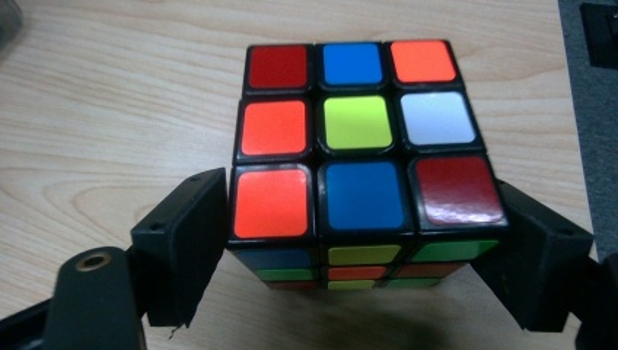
distance from camera to the cube at column 357, row 117	6.7 cm
deeper of the spot at column 193, row 304 and the spot at column 254, row 308	the spot at column 254, row 308
the spot at column 66, row 172 distance from viewpoint	13.8 cm
the spot at column 379, row 143 range from camera	6.3 cm
the spot at column 455, row 79 depth estimate	7.1 cm
